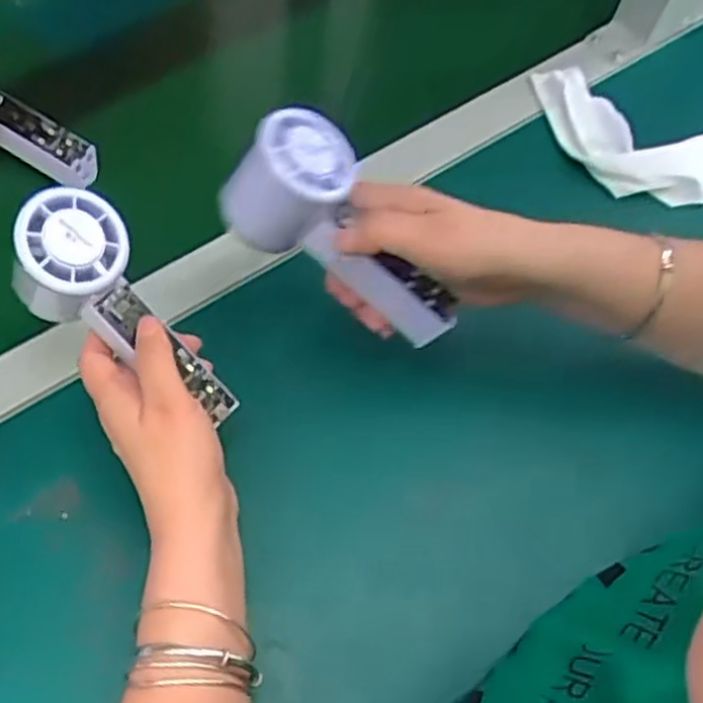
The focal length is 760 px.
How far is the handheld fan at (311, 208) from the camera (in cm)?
43.9
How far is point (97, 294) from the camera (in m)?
0.401
